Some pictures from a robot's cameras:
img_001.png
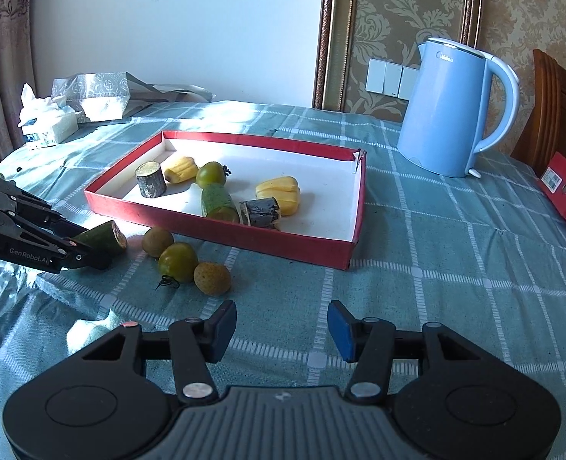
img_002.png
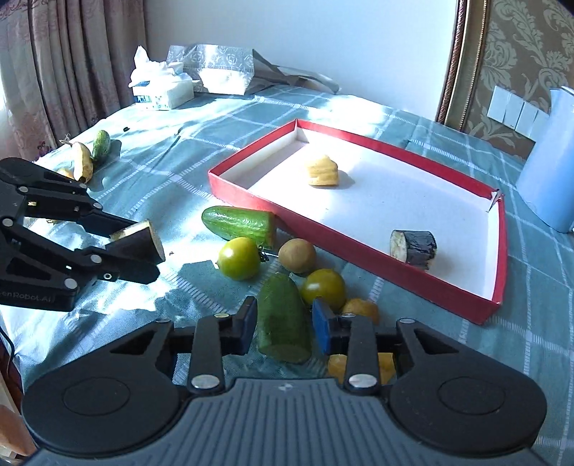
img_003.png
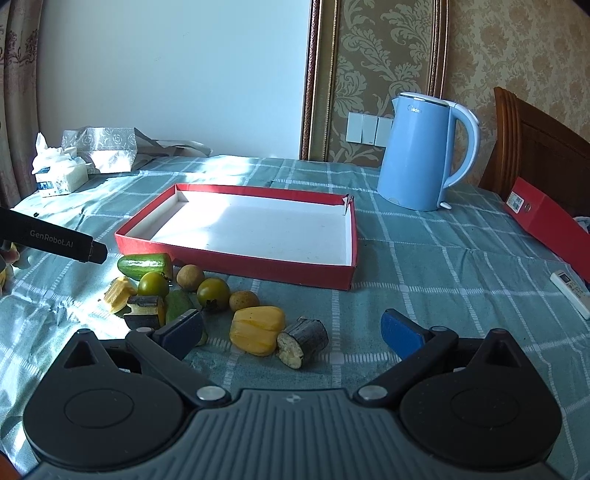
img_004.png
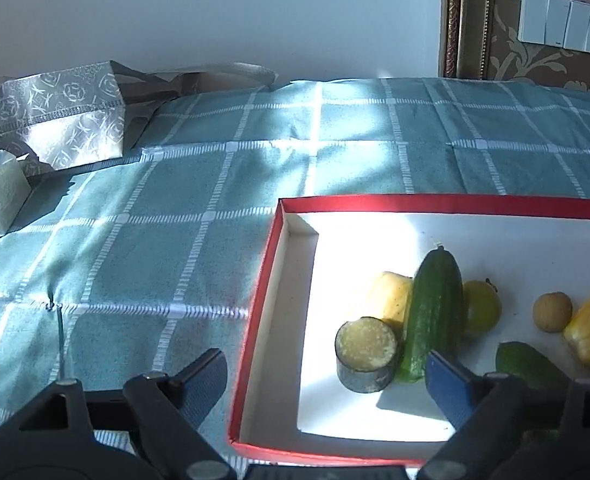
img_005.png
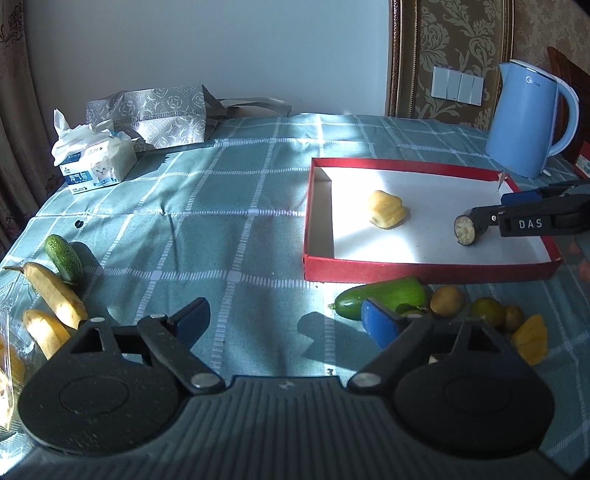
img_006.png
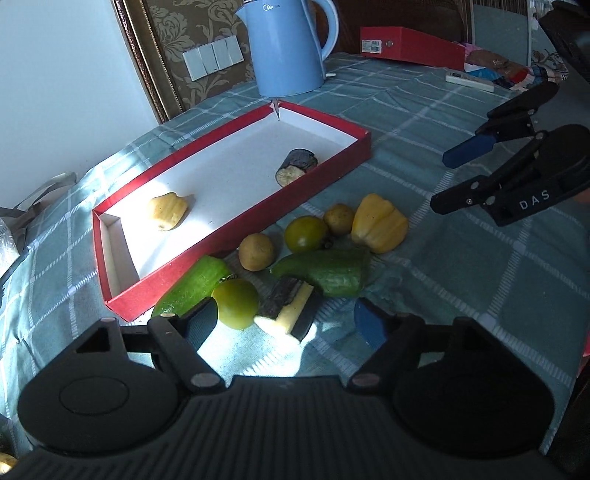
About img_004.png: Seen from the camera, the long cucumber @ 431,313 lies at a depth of 20.6 cm.
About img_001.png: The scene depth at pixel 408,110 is 45.0 cm.
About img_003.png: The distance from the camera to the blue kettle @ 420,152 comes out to 47.3 cm.
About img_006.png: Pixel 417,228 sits 22.1 cm from the camera.
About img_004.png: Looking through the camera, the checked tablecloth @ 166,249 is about 33.1 cm away.
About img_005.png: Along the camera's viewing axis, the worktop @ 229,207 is 34.3 cm out.
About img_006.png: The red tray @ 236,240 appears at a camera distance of 23.8 cm.
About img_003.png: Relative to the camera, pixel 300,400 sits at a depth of 5.4 cm.
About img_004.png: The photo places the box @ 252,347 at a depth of 23.0 cm.
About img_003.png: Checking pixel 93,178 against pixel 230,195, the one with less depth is pixel 230,195.
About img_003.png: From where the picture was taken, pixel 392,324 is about 11.8 cm away.
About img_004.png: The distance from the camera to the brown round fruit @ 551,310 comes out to 21.6 cm.
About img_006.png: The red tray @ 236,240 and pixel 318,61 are 47.5 cm apart.
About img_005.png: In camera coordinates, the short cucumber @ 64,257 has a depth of 24.8 cm.
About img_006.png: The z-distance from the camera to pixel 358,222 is 21.2 cm.
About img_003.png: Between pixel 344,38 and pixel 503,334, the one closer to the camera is pixel 503,334.
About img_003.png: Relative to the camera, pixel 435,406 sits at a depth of 4.7 cm.
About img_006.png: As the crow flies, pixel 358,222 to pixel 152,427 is 19.7 cm.
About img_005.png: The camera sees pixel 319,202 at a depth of 34.1 cm.
